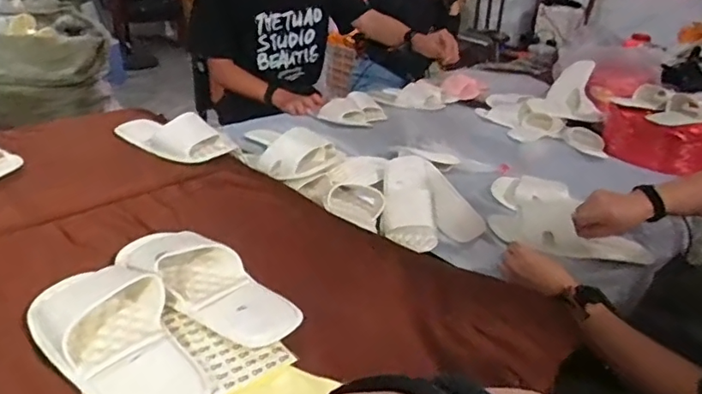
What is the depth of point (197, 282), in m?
0.57
